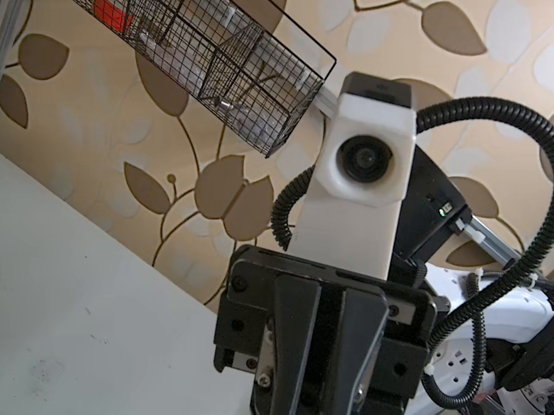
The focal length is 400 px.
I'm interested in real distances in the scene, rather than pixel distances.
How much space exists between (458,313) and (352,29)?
20.75 inches

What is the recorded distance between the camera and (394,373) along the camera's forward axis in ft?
0.603

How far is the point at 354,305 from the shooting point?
0.163m

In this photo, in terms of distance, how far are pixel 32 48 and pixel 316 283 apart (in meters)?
0.800

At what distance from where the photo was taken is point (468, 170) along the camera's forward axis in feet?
2.183

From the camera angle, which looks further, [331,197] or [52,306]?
[52,306]

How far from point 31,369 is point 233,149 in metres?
0.436

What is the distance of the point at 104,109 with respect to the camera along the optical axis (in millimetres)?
773

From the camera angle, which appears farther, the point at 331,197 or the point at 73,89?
the point at 73,89

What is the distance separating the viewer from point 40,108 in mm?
796

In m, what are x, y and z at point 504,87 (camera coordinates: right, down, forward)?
(0.359, -0.174, 0.627)

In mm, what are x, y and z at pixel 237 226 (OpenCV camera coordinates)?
(-72, 39, 778)

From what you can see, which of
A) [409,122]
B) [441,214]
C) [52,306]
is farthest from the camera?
[52,306]

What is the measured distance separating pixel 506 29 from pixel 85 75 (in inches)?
27.52

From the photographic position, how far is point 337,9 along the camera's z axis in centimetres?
65.1

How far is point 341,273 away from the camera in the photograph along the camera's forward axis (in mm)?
188

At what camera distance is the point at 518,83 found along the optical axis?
24.46 inches

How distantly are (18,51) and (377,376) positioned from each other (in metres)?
0.843

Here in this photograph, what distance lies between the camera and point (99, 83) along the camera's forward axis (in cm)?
76.3

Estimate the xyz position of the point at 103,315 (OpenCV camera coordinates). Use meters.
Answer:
(-0.254, 0.152, 0.601)

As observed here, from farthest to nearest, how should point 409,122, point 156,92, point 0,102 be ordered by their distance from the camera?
point 0,102
point 156,92
point 409,122

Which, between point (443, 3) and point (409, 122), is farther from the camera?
point (443, 3)

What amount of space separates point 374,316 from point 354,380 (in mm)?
31
